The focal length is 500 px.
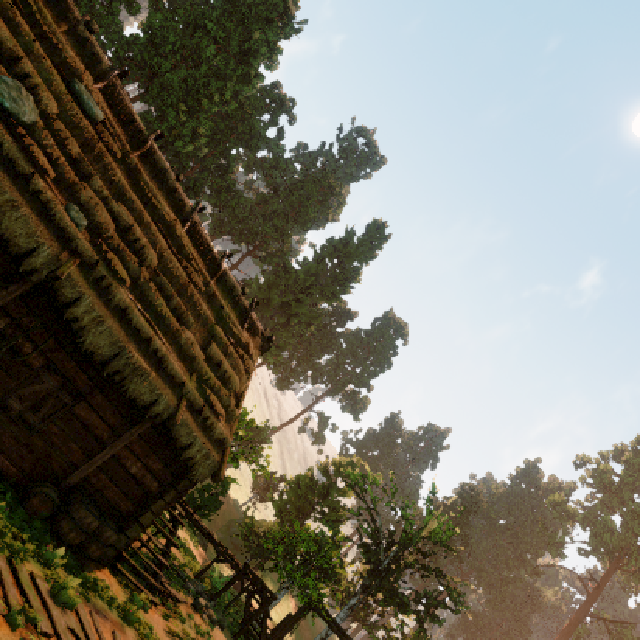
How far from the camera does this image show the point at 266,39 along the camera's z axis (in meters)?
39.7

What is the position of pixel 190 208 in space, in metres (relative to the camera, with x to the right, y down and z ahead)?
(-3.86, -3.26, 15.33)

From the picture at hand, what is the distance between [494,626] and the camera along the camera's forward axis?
5978 cm

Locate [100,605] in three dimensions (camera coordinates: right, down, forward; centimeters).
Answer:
(-434, 568, 967)

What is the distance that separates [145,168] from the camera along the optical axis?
14.1m

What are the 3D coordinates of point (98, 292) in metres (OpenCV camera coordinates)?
(-4.70, -0.53, 10.85)

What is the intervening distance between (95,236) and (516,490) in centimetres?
6936

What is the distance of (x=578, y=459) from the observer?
57.5 meters

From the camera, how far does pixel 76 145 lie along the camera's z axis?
11.5 m

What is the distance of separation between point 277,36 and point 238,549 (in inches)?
1662

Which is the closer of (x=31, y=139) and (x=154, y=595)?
(x=31, y=139)

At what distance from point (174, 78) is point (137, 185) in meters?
28.2

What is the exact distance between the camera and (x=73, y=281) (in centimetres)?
1022

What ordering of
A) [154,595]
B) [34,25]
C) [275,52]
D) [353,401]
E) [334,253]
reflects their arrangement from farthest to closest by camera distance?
[353,401] → [334,253] → [275,52] → [154,595] → [34,25]

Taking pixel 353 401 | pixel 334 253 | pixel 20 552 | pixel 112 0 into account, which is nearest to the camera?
pixel 20 552

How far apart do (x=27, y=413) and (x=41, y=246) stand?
140 inches

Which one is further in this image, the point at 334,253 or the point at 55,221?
the point at 334,253

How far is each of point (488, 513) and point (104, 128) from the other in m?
66.0

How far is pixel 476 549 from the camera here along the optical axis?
2405 inches

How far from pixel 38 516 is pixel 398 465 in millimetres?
64345

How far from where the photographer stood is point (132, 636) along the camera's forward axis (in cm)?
991

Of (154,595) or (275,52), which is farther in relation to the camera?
(275,52)

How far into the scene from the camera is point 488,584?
59.5m
